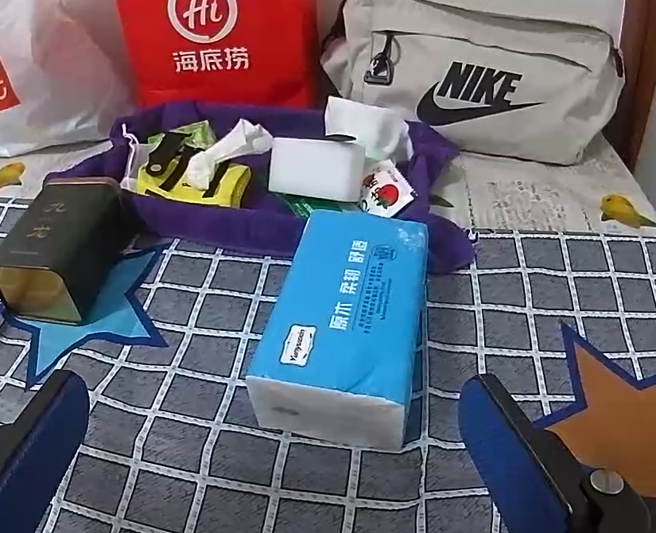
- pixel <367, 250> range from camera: 32.2 centimetres
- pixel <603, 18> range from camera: 58.6 centimetres
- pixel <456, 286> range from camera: 37.6 centimetres
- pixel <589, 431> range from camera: 27.5 centimetres
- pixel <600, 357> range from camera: 32.3 centimetres
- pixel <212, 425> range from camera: 28.7 centimetres
